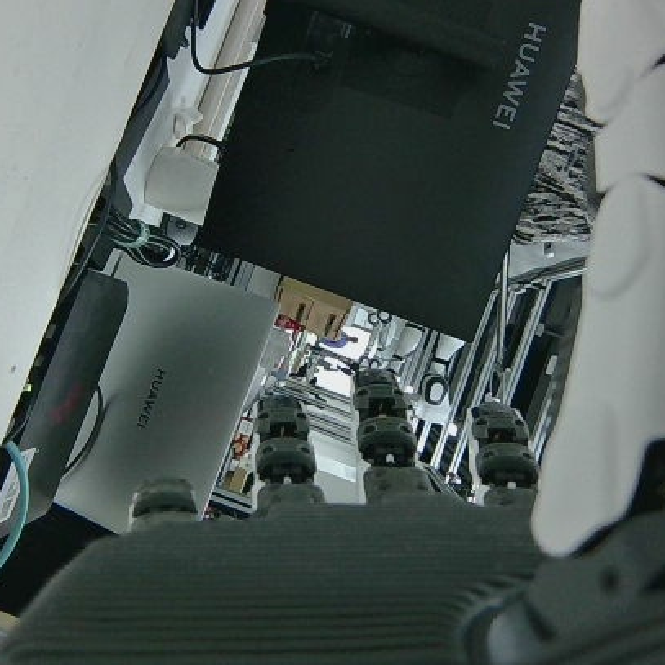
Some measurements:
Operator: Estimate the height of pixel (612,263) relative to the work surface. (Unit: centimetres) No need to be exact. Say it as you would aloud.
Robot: twenty-three centimetres
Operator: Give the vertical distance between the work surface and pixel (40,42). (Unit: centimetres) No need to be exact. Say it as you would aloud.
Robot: zero centimetres
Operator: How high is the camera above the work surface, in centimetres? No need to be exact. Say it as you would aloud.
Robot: twenty centimetres
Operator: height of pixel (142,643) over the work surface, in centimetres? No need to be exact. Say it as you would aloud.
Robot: nineteen centimetres
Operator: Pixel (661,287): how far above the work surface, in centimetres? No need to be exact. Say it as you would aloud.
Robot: twenty-three centimetres
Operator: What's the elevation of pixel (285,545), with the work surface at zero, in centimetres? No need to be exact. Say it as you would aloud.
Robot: twenty centimetres
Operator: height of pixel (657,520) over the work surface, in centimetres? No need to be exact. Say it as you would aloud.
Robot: twenty-four centimetres
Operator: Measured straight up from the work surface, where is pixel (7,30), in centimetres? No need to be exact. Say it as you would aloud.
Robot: zero centimetres
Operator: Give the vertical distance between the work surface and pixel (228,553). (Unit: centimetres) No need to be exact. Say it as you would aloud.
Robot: twenty centimetres
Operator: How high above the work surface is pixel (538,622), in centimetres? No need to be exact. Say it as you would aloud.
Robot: twenty-three centimetres
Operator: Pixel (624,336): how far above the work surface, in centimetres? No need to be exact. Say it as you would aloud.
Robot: twenty-three centimetres
